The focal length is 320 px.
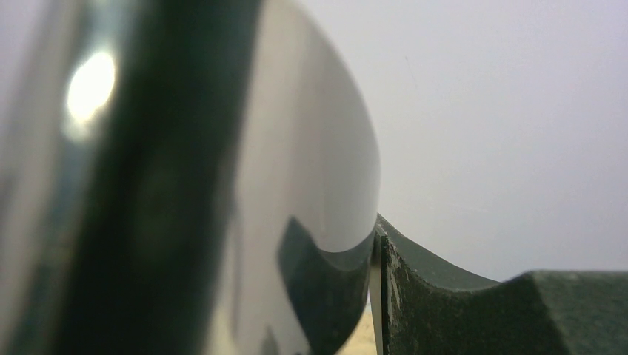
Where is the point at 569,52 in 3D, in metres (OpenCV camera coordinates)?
(0.304, -0.159, 0.387)

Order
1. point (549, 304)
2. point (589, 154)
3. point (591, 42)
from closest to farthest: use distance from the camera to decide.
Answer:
point (549, 304), point (591, 42), point (589, 154)

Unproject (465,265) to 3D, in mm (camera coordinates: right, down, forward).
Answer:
(255, 146, 562)

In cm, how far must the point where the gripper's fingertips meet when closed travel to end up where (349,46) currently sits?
34.3

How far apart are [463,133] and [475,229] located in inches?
6.72

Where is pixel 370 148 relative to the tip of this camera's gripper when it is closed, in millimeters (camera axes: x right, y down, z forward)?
(78, -68, 336)

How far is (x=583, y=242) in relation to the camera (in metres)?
0.502

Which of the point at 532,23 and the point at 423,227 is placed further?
the point at 423,227

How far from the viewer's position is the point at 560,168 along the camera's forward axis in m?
0.452

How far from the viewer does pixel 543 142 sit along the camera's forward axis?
43.9 centimetres

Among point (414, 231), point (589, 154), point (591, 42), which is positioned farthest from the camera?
point (414, 231)

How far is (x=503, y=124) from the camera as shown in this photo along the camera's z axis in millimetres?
437

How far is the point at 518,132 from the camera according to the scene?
1.439 ft

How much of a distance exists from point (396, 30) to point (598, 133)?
0.301 metres

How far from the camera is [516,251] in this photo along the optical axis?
530mm

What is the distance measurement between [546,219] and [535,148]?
0.126 meters

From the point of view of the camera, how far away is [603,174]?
44.6 centimetres

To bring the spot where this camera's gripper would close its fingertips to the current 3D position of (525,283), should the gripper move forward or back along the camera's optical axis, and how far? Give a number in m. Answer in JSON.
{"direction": "back", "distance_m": 0.116}

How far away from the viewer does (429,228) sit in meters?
0.537

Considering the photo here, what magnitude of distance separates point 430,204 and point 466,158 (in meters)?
0.091

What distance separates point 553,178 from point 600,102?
0.372ft

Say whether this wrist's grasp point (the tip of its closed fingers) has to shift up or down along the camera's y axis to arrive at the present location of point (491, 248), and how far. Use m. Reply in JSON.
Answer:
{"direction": "down", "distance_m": 0.095}

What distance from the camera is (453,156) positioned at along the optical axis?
470 mm

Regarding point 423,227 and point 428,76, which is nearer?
point 428,76

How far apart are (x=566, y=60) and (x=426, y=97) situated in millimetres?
168

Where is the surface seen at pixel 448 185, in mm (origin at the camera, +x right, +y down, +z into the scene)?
(197, 3, 493)
